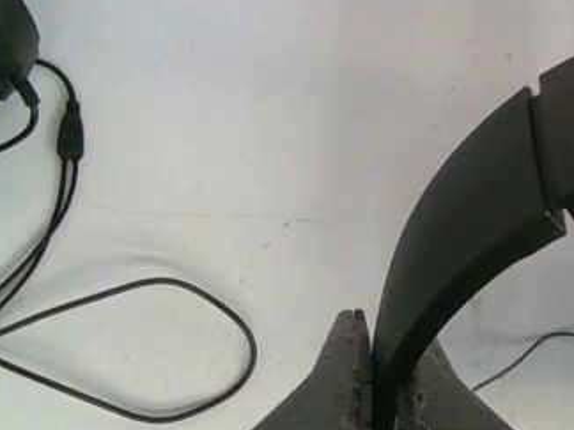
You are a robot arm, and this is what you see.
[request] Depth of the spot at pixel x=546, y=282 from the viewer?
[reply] About 51.9 centimetres.
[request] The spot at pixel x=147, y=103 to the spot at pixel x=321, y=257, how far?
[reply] About 14.3 centimetres.
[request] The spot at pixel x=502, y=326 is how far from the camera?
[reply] About 50.4 centimetres.
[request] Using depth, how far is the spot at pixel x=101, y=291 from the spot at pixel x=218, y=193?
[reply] About 9.0 centimetres.
